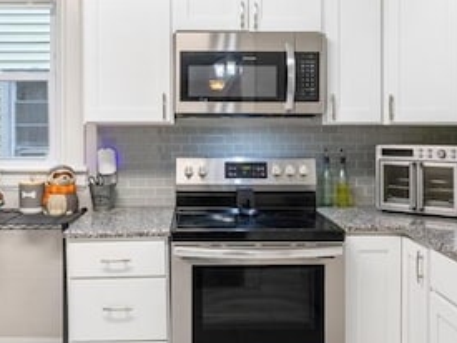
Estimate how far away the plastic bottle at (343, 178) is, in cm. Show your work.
Opposite edges: (342, 151), (344, 207)
Real size: about 29.4 cm
Apparent size = sqrt((344 - 342)^2 + (207 - 151)^2) = 56 px
Focal length: about 560 px
Distance = focal length * real size / apparent size = 560 * 29.4 / 56 = 294.0 cm
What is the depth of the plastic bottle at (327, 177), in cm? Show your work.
Opposite edges: (326, 148), (326, 206)
Real size: about 30.9 cm
Apparent size = 206 - 148 = 58 px
Distance = focal length * real size / apparent size = 560 * 30.9 / 58 = 298.3 cm
